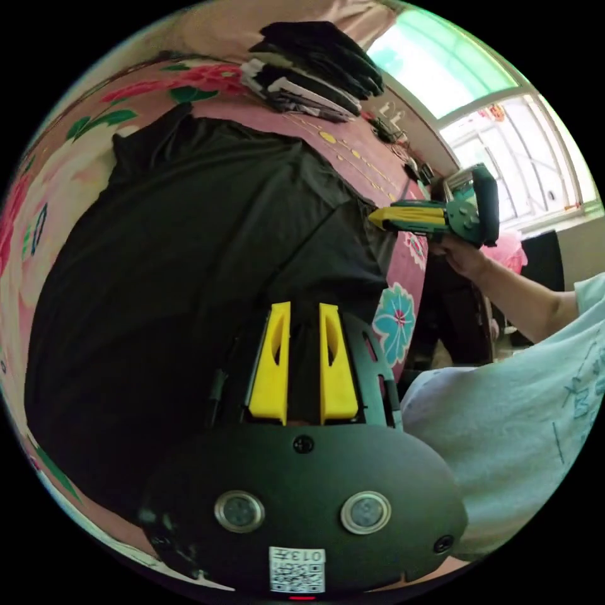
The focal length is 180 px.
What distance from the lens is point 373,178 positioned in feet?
1.455

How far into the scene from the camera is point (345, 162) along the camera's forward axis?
0.390 m

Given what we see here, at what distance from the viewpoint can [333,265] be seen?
0.283 meters

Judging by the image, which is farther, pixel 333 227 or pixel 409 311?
pixel 409 311

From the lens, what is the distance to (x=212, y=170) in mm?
219

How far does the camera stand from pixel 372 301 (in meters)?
0.326

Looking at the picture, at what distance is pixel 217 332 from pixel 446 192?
1227mm

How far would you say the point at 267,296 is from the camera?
0.223m

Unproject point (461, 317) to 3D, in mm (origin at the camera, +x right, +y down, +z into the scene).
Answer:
(1056, 64, 914)

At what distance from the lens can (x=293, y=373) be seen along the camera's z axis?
0.225 meters

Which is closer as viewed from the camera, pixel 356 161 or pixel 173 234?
pixel 173 234

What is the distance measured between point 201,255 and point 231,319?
0.289 feet

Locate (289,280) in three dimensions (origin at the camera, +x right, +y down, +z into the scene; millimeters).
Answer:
(-21, -38, 243)

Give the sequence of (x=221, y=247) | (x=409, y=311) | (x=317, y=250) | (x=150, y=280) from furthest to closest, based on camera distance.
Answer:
(x=409, y=311)
(x=317, y=250)
(x=221, y=247)
(x=150, y=280)

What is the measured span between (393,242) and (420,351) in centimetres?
135.5

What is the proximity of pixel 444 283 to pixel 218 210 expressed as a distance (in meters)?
1.172

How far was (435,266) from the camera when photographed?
0.840 metres

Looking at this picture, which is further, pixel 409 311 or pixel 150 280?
pixel 409 311

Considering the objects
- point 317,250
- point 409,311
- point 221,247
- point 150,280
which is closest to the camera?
point 150,280

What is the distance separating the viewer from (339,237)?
1.005 feet

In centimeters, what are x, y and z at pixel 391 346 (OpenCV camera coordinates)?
(18.7, 8.3, 35.2)

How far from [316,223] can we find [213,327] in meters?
0.234

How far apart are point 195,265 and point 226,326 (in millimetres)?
84
